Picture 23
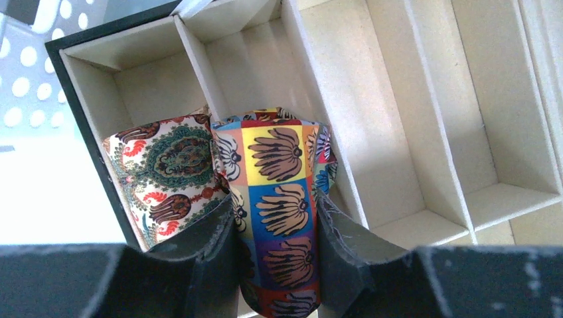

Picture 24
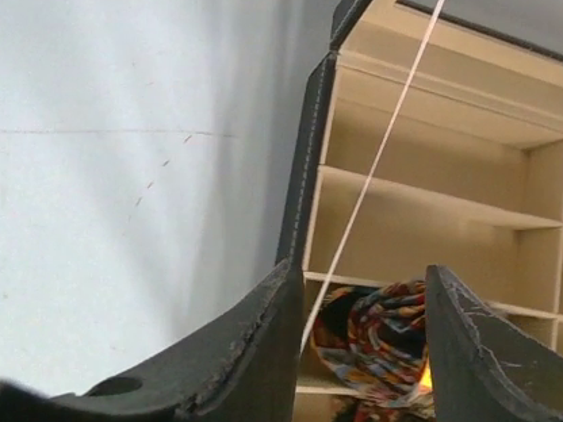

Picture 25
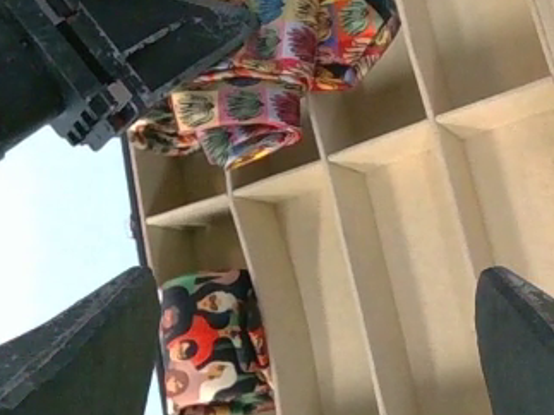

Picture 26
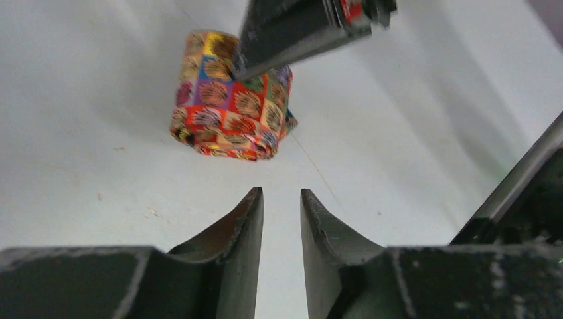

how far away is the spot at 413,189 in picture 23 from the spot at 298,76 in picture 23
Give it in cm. Approx. 11.7 centimetres
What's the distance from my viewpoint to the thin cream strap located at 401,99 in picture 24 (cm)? Approx. 35.3 centimetres
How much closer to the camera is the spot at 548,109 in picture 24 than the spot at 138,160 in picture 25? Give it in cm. 7.5 centimetres
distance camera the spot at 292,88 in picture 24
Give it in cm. Approx. 36.9 centimetres
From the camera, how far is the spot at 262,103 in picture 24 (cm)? Approx. 36.3 centimetres
